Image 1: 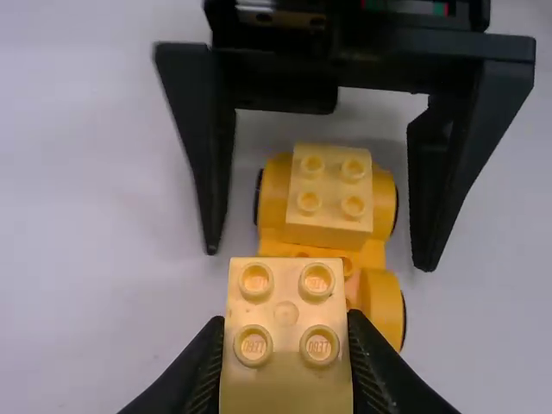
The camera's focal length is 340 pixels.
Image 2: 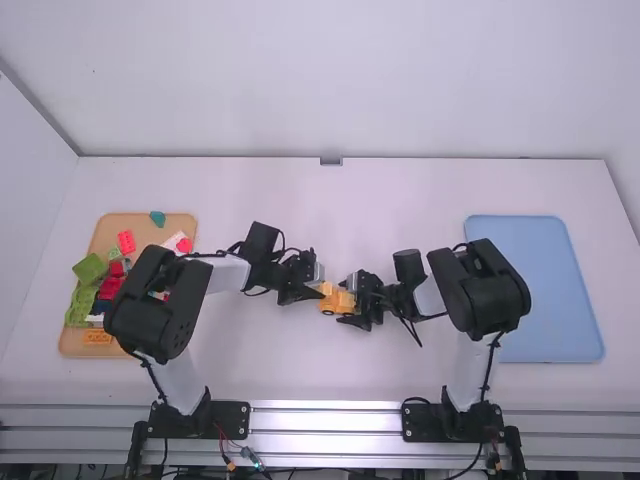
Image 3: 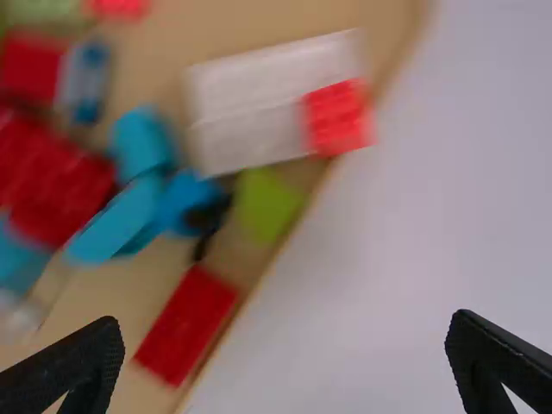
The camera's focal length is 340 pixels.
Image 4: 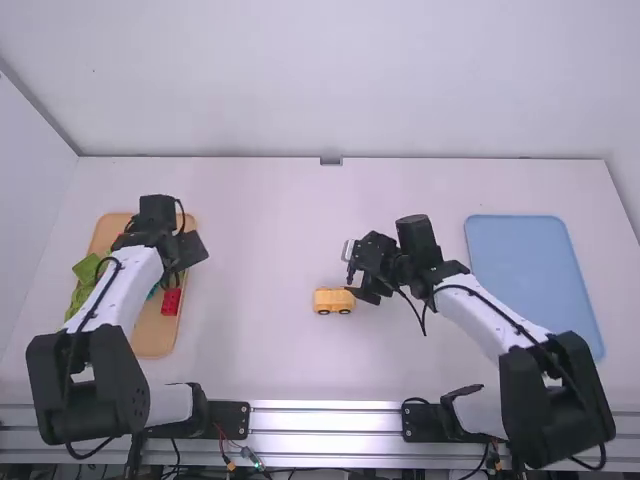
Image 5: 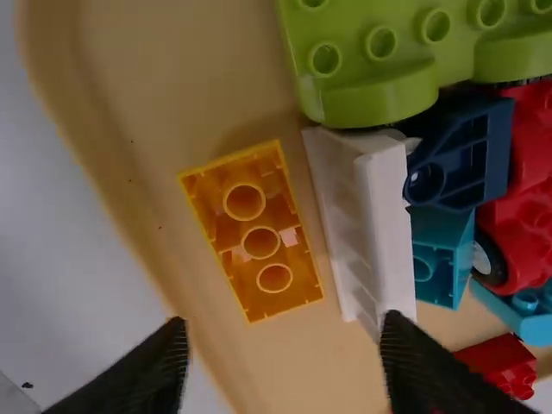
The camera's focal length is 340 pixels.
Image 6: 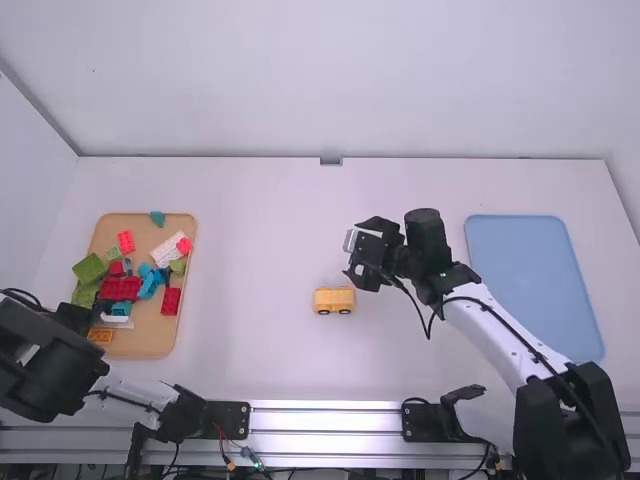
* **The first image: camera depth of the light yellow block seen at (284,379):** 3 in.
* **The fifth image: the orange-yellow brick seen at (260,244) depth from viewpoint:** 5 in.
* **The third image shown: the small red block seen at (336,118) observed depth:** 7 in.
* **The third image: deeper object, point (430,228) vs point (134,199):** Point (430,228).
